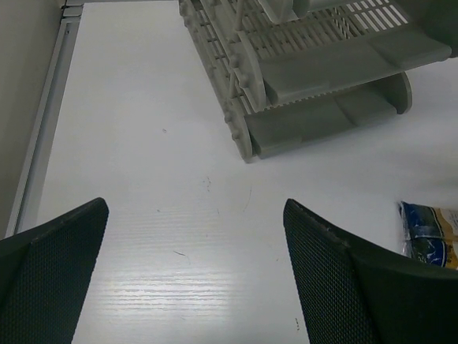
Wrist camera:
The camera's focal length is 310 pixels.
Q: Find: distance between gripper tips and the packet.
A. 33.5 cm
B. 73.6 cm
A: A.
